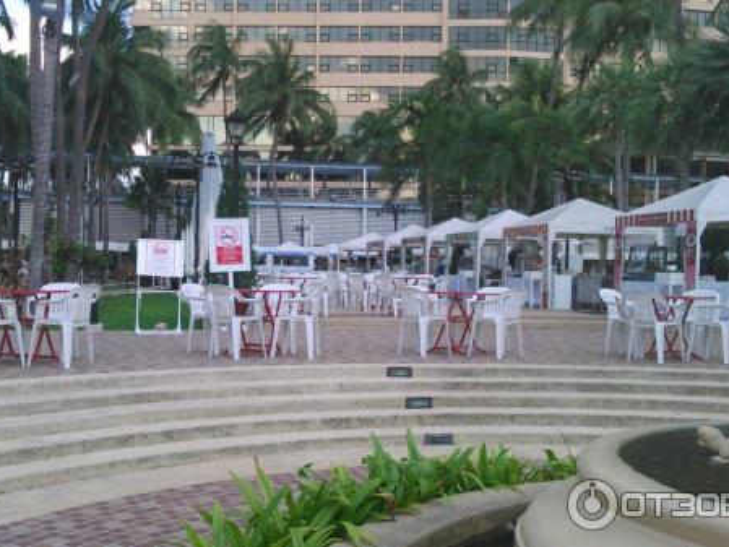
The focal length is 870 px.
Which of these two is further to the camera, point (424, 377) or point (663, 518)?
point (424, 377)

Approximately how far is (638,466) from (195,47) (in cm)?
5098

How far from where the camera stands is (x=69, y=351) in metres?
9.07

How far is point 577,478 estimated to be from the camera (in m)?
4.77

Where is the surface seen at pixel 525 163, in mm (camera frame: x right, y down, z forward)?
(5691, -3918, 31337)

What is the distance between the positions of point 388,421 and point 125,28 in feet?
108

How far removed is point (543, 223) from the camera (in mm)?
20390

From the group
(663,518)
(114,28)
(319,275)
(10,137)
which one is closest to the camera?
(663,518)

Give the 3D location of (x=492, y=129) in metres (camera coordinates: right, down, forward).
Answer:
(4.67, -5.27, 32.18)

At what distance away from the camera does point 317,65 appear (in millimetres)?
68027

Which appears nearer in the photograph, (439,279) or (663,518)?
(663,518)

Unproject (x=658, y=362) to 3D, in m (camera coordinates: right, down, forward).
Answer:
(3.61, 1.10, 10.93)

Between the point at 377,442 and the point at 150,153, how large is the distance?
59941 millimetres

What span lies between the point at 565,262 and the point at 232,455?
2440cm

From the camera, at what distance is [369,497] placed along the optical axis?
5.04 metres

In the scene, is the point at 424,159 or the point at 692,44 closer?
the point at 692,44

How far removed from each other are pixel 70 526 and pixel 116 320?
1213 centimetres

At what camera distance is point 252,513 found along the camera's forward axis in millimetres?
4625

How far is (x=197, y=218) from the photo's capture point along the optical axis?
62.0 feet

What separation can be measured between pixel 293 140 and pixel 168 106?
22.9m

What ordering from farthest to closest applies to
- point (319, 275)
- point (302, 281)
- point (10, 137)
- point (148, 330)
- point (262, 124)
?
point (262, 124) → point (10, 137) → point (319, 275) → point (302, 281) → point (148, 330)

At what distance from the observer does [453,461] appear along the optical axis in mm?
5812

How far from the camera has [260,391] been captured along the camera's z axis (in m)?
8.65
